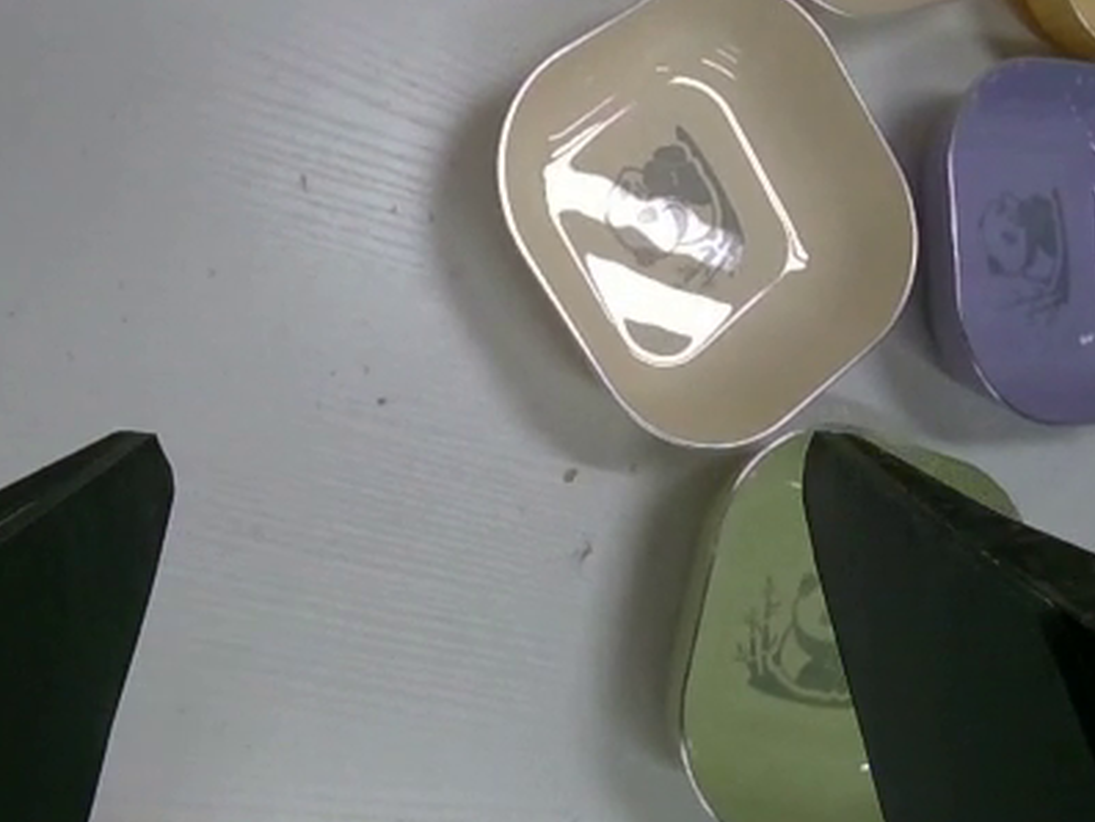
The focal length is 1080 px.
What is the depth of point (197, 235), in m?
0.322
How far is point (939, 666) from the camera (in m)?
0.105
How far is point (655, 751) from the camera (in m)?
0.369
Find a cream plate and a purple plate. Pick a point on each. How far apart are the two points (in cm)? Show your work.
Cream plate: at (710, 211), depth ≈ 39.2 cm
Purple plate: at (1071, 252), depth ≈ 46.0 cm
Offset in the image plane ≈ 16.7 cm
Depth offset = 46.0 − 39.2 = 6.8 cm
Straight-line distance = √(offset in the image plane² + depth offset²) = √(16.7² + 6.8²) = 18.0 cm
